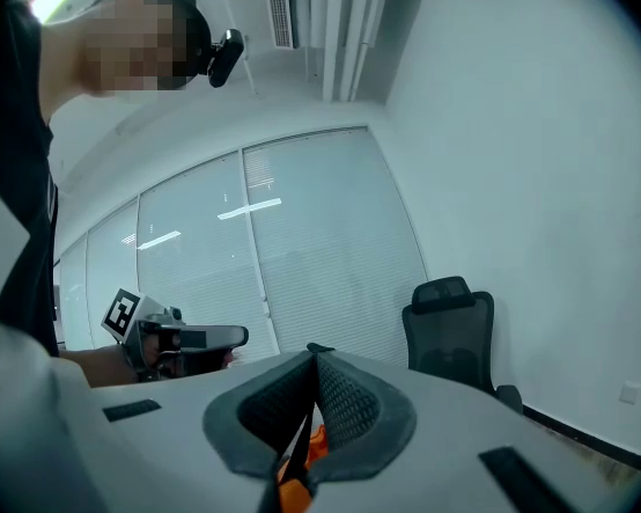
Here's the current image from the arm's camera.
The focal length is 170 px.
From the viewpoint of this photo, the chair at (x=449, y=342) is 753 millimetres away.
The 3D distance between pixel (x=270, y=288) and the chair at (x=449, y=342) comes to 1101 millimetres.
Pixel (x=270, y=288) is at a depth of 1091 millimetres.
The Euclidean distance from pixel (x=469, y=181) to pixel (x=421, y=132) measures 577 millimetres.
